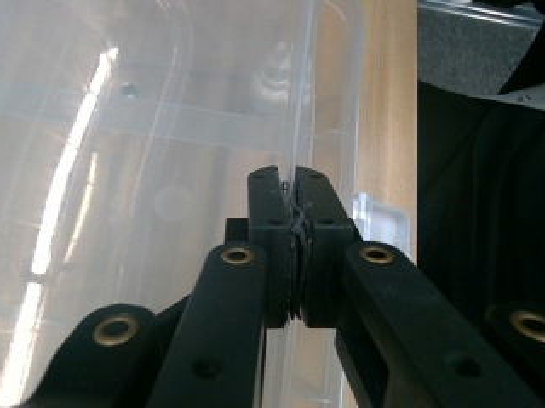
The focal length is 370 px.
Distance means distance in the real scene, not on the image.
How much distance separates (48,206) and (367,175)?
0.23 metres

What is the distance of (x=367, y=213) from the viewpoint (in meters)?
0.18

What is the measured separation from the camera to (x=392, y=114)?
31.0 cm

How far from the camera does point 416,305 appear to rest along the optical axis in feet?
0.20

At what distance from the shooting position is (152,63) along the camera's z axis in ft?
0.82

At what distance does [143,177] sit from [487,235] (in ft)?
0.86

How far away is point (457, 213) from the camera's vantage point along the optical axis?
32.3 centimetres

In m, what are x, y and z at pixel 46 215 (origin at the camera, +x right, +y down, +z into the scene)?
(-0.138, 0.007, 0.219)

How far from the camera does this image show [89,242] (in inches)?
8.56

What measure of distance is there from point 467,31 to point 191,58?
1.14m

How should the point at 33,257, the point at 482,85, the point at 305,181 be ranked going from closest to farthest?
1. the point at 305,181
2. the point at 33,257
3. the point at 482,85

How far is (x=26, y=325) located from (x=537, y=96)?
0.46 meters

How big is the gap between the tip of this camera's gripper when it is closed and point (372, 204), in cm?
10.1

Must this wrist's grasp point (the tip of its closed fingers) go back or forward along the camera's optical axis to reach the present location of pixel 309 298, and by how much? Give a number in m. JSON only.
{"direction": "back", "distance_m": 0.028}

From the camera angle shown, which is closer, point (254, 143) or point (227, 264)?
point (227, 264)

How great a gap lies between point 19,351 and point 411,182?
0.28 m

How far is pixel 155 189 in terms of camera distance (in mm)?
231

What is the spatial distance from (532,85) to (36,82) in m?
0.46

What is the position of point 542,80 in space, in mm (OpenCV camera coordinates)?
(276, -127, 387)

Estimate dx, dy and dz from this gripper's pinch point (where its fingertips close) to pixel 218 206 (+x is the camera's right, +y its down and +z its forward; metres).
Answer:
(-0.039, -0.006, 0.118)

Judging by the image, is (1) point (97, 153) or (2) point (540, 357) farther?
(1) point (97, 153)

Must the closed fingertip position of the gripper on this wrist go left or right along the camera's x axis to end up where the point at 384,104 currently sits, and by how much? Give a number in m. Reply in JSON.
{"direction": "right", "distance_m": 0.088}

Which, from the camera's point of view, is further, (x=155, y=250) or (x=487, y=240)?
(x=487, y=240)

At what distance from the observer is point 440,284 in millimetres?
314

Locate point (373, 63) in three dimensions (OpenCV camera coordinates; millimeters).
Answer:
(87, -121, 322)

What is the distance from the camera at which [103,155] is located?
0.765ft

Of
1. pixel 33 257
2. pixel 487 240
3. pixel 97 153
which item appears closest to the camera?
pixel 33 257
